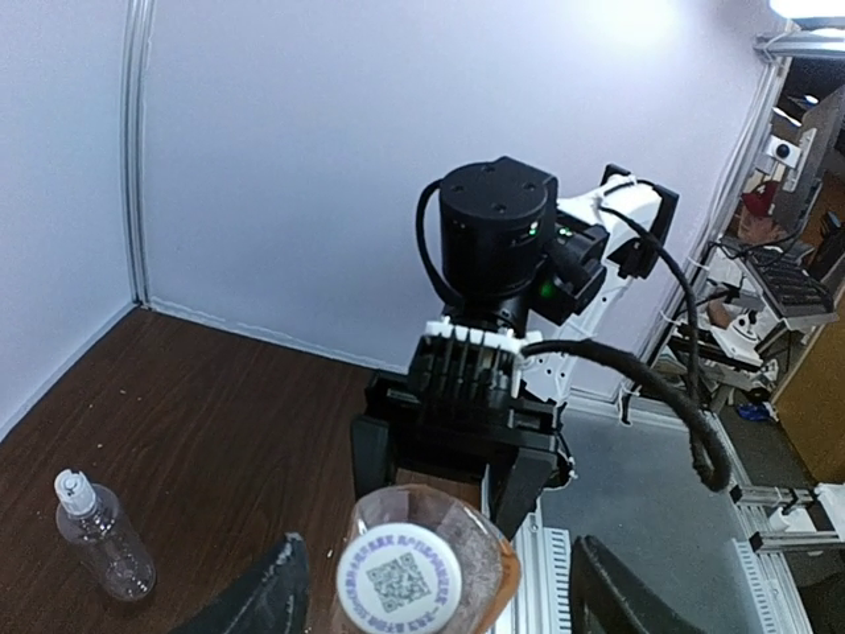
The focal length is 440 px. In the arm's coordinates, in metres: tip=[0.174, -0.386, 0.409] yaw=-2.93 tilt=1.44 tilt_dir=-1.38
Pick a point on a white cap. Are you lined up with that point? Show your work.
White cap: at (74, 492)
Spot straight below the gripper: (438, 561)
Offset right in the image ≈ -0.259 m
Offset up in the image ≈ 0.100 m
Image right, in the arm's axes = (cos(yaw), sin(yaw)) = (cos(-2.93), sin(-2.93)) = (-0.978, -0.210)
Image up, in the arm's axes = (-sin(yaw), cos(yaw)) = (0.210, -0.978)
Move = offset right × image right + offset up × image up = -0.259 × (-0.978, -0.210) + 0.100 × (0.210, -0.978) = (0.274, -0.043) m
New position = tip + move = (0.174, -0.386) + (0.274, -0.043) = (0.448, -0.429) m
Distance to move = √(0.274² + (-0.043)²) = 0.277 m
Lined up (within 0.02 m)? 0.277 ≥ 0.02, so no
